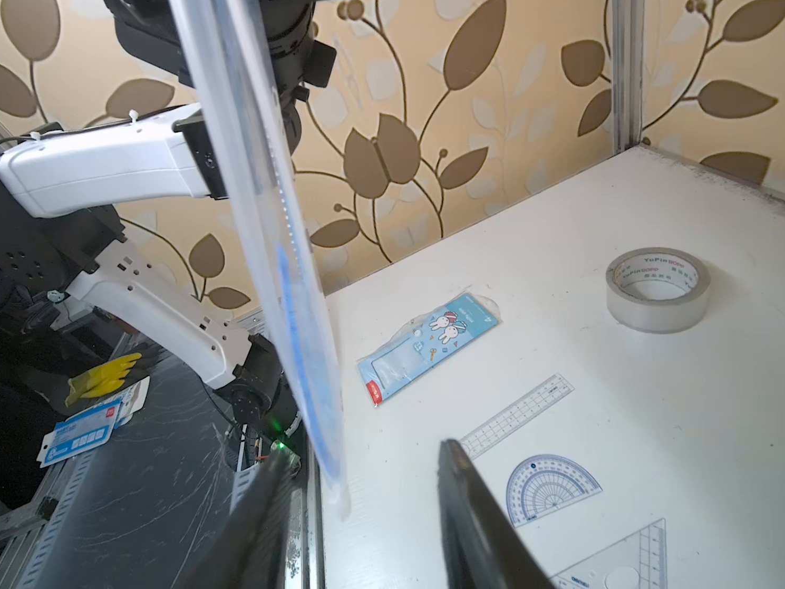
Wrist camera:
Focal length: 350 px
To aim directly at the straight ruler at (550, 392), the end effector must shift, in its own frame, down.
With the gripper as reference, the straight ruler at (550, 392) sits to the right.
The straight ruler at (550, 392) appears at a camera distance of 16.6 in.
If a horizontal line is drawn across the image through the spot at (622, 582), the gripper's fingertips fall above it.
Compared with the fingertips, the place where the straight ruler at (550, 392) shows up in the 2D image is higher.
